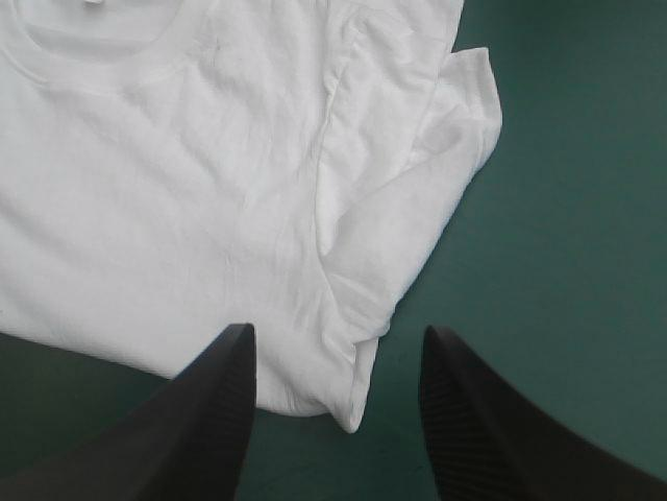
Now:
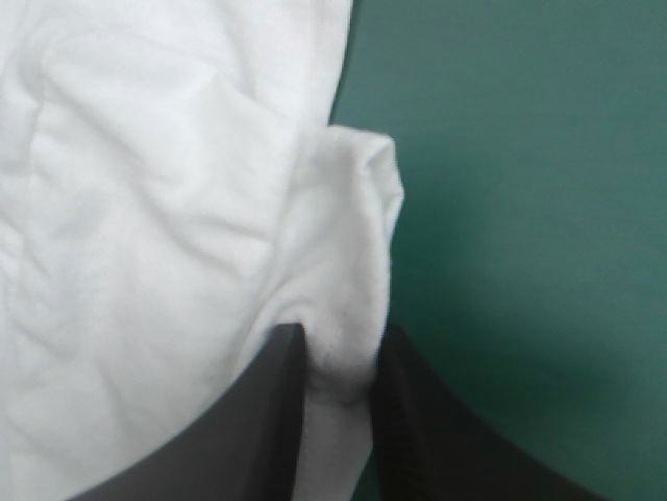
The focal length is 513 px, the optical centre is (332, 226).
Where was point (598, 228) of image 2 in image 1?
[553, 95]
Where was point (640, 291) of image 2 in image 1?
[570, 116]
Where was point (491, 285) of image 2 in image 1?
[514, 114]
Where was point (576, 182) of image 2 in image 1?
[544, 80]
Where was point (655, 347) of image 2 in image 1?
[576, 134]
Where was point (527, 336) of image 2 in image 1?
[529, 131]
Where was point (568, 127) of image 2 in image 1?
[540, 63]
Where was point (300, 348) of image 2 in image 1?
on the gripper
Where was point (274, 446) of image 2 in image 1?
on the gripper
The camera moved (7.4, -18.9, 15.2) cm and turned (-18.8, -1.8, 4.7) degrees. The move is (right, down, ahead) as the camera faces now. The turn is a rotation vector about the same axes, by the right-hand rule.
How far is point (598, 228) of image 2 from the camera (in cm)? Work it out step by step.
In image 1: (553, 95)
Lens distortion: small
Corrected for the turn = (553, 95) rotated by (18.8, 1.8, -4.7) degrees = (590, -136)
Disparity in y = -136 − 228 = -364 px
Pixels from centre = -136 − 226 = -362 px
Depth = (focal length × move down − pixels from centre × move ahead) ÷ disparity = (513 × (-18.9) − (-362) × 15.2) ÷ (-364) = (-9695.7 − (-5502.4)) ÷ (-364) = -4193.3 ÷ (-364) = 11.5 cm
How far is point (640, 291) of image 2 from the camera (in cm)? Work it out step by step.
In image 1: (570, 116)
Lens distortion: small
Corrected for the turn = (570, 116) rotated by (18.8, 1.8, -4.7) degrees = (608, -109)
Disparity in y = -109 − 291 = -400 px
Pixels from centre = -109 − 226 = -335 px
Depth = (focal length × move down − pixels from centre × move ahead) ÷ disparity = (513 × (-18.9) − (-335) × 15.2) ÷ (-400) = (-9695.7 − (-5092)) ÷ (-400) = -4603.7 ÷ (-400) = 11.5 cm
